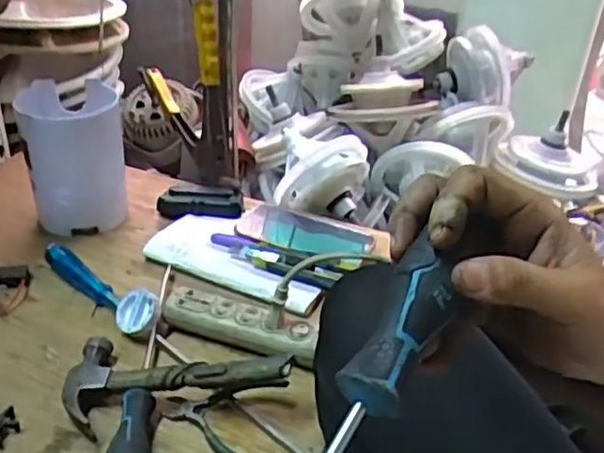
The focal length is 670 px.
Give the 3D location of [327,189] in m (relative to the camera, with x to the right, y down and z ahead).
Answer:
(0.035, -0.051, 0.931)

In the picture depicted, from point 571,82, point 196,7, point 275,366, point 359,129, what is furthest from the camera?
point 571,82

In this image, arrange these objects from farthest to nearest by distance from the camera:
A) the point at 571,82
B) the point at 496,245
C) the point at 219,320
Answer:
1. the point at 571,82
2. the point at 219,320
3. the point at 496,245

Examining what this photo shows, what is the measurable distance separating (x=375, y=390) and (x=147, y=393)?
35.7cm

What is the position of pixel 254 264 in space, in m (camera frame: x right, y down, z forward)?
(-0.055, 0.044, 0.776)

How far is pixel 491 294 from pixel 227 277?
499 mm

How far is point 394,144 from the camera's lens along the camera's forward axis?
1.032 meters

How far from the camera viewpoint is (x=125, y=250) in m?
0.807

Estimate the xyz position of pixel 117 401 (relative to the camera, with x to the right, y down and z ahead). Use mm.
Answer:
(-165, 157, 600)

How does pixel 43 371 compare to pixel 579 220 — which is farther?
pixel 579 220

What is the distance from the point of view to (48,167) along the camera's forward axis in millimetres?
768

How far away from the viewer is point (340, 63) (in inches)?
44.56

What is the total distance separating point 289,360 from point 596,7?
1116 millimetres

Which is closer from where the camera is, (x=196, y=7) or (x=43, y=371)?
(x=43, y=371)

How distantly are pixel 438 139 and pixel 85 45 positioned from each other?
1.830 feet

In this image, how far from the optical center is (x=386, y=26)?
1.046 metres

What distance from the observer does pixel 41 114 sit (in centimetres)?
75.6

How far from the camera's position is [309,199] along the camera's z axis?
0.934 m

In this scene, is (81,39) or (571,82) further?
(571,82)

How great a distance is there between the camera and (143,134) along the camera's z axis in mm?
1007

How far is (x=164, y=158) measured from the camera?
3.323ft

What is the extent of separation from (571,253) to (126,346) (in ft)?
1.558

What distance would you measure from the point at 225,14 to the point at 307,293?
0.363 metres
